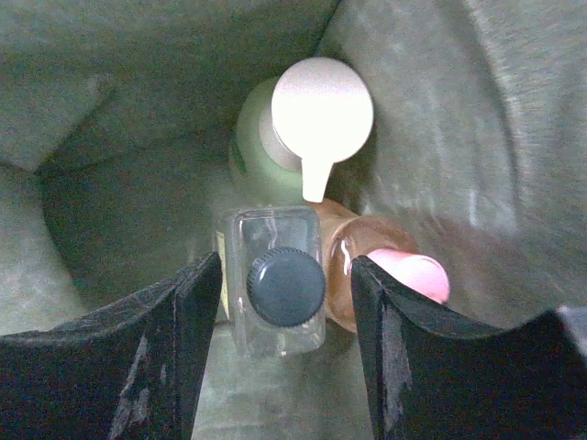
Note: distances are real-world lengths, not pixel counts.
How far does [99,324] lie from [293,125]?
0.376ft

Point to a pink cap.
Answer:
[404, 270]

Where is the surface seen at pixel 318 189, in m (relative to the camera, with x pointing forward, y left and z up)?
(0.165, -0.008, 0.013)

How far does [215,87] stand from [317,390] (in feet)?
0.65

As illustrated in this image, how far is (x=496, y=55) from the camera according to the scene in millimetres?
81

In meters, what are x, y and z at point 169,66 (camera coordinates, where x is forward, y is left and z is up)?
(0.179, 0.066, 0.076)

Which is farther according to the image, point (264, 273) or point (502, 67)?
point (264, 273)

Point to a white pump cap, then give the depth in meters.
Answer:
(316, 115), 0.164 meters

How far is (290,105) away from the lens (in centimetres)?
16.1

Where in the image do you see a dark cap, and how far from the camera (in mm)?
(285, 286), 162 mm

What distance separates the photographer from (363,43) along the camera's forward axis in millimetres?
153

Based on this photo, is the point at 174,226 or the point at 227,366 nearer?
the point at 227,366

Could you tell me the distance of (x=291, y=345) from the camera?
0.593ft

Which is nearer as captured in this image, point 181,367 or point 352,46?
point 181,367

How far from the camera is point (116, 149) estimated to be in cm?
29.1

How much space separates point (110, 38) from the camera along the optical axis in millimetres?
134

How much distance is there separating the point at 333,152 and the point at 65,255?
0.825 ft

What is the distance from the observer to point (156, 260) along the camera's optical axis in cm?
31.3

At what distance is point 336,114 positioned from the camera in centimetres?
16.6

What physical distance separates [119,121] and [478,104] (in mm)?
240
